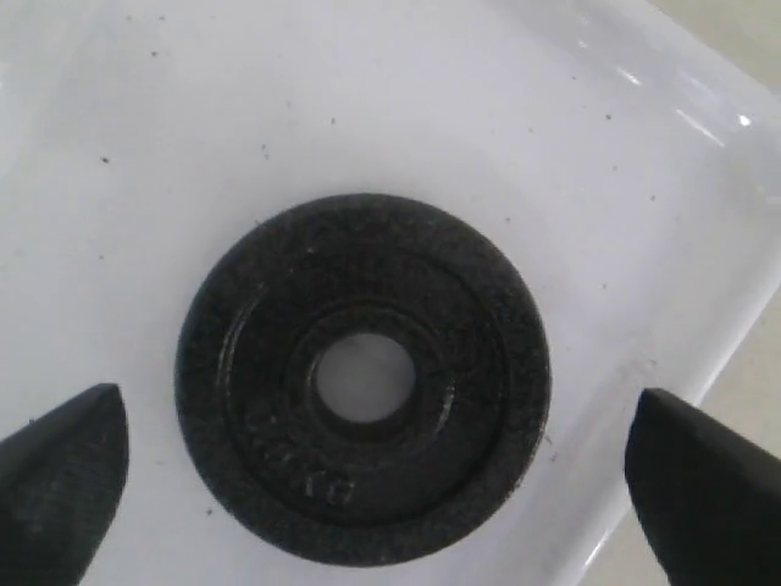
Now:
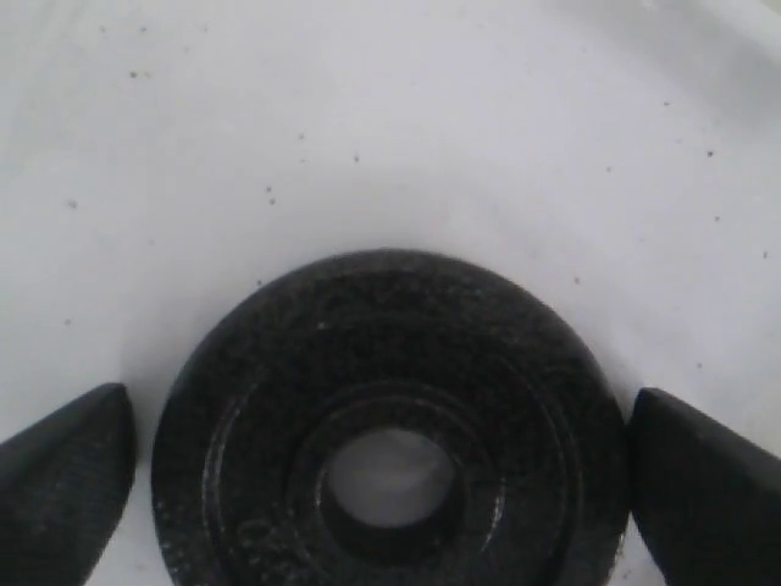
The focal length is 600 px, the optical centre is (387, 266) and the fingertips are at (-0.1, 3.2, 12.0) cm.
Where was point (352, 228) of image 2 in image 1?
[331, 178]
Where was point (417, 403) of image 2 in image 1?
[385, 311]
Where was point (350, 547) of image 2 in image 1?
[334, 431]
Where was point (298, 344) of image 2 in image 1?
[291, 267]
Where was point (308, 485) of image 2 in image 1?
[300, 376]
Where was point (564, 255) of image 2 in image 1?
[497, 200]
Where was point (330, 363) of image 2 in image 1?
[316, 282]
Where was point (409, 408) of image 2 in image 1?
[378, 315]
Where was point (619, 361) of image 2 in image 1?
[540, 283]
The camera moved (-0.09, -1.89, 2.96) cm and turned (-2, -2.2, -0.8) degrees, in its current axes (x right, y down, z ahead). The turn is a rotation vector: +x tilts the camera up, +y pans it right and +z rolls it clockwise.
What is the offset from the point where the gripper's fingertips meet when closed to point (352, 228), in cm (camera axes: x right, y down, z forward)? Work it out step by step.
Same point in image 1: (331, 178)
Lens distortion: small
Without the rotation = (331, 178) rotated by (2, 2.2, 0.8) degrees = (355, 156)
Parallax in y = 156 - 228 = -72 px
Pixels from centre = 156 - 266 = -110 px
Depth = (focal length × move down - pixels from centre × move ahead) / parallax = (600 × (-1.89) - (-110) × 2.96) / (-72) = (-1134 - (-325.6)) / (-72) = -808.4 / (-72) = 11.2 cm
Right of the camera = (x - centre x) × depth / focal length = (352 - 387) × 11.2 / 600 = -0.7 cm
Down from the camera = (y - centre y) × depth / focal length = (228 - 266) × 11.2 / 600 = -0.7 cm
From the fingertips = (right, down, depth) - fingertips = (-0.7, -0.7, 11.2) - (-0.1, 3.2, 12.0) = (-0.6, -3.9, -0.8) cm
Between the fingers? no
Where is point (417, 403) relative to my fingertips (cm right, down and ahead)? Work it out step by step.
Same point in image 1: (385, 311)
Lens distortion: small
Without the rotation = (385, 311) rotated by (2, 2.2, 0.8) degrees = (408, 290)
Parallax in y = 290 - 403 = -113 px
Pixels from centre = 290 - 266 = 24 px
Depth = (focal length × move down - pixels from centre × move ahead) / parallax = (600 × (-1.89) - 24 × 2.96) / (-113) = (-1134 - 71.04) / (-113) = -1205.04 / (-113) = 10.7 cm
Right of the camera = (x - centre x) × depth / focal length = (417 - 387) × 10.7 / 600 = 0.5 cm
Down from the camera = (y - centre y) × depth / focal length = (403 - 266) × 10.7 / 600 = 2.4 cm
From the fingertips = (right, down, depth) - fingertips = (0.5, 2.4, 10.7) - (-0.1, 3.2, 12.0) = (0.6, -0.8, -1.3) cm
Between the fingers? maybe
